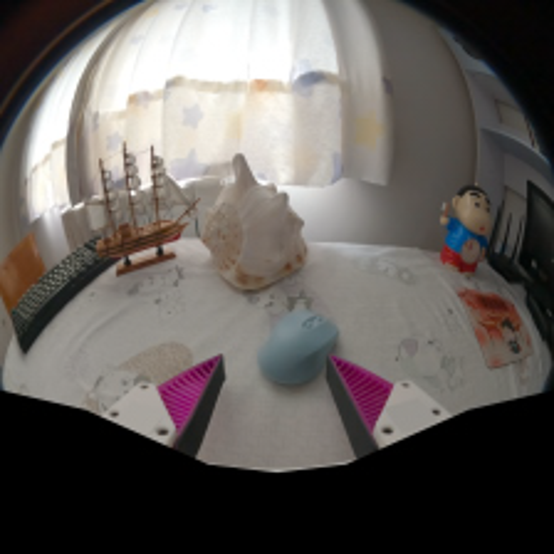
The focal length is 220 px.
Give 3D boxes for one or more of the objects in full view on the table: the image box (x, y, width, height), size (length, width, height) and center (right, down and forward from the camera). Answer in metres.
blue computer mouse: [257, 309, 82, 77], [0.080, 0.058, 0.035], [0.023, 0.072, 0.209] m

